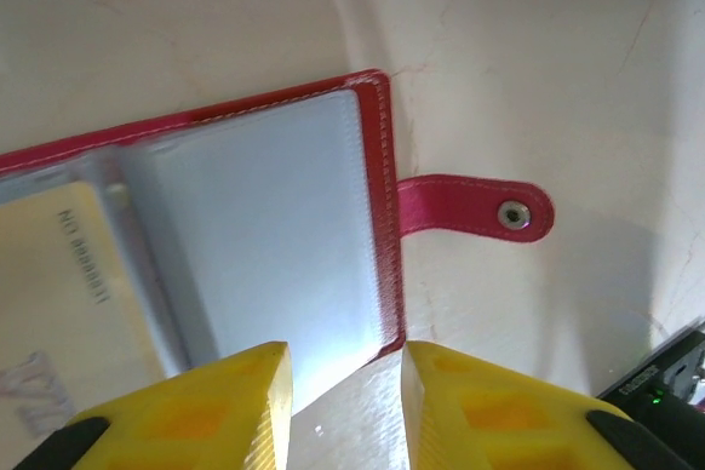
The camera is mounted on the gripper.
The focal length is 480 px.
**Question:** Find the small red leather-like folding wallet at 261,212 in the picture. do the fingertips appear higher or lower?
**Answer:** lower

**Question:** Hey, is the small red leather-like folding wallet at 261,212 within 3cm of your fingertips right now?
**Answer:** no

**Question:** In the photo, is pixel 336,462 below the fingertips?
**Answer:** yes

